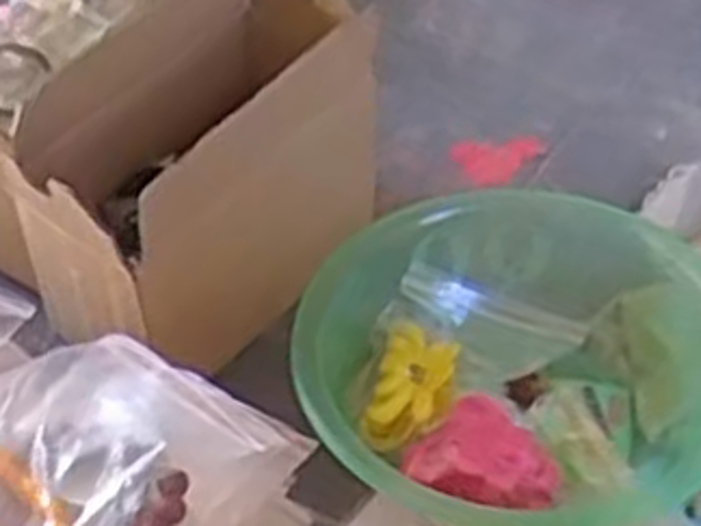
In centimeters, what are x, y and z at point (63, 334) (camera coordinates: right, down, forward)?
(-17.8, 4.4, 81.7)

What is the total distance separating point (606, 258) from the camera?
815 millimetres

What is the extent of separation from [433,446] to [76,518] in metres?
0.210

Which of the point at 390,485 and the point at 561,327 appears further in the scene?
the point at 561,327

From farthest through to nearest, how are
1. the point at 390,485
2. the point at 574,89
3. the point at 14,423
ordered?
the point at 574,89 > the point at 390,485 > the point at 14,423

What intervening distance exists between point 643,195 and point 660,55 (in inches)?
5.97

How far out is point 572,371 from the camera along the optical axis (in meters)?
0.807

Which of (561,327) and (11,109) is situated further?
(561,327)

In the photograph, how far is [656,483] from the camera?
0.729 m

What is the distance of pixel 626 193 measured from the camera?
0.919 m

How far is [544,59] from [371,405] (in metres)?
0.361

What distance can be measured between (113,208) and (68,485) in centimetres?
24.8

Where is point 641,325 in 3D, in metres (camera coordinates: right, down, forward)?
(0.169, 0.037, 0.802)

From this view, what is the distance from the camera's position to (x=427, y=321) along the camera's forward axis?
81.8cm

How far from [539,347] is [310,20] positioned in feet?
0.785

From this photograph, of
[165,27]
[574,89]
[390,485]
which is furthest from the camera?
[574,89]

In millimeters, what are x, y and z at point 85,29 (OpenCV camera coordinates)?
(-154, -136, 777)

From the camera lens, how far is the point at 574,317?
82.3 cm

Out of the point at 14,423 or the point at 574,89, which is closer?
the point at 14,423

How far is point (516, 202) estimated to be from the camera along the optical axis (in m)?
0.812

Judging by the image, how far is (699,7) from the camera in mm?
1058

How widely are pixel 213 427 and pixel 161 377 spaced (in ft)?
0.142

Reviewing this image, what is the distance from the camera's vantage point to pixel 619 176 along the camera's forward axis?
3.054 ft
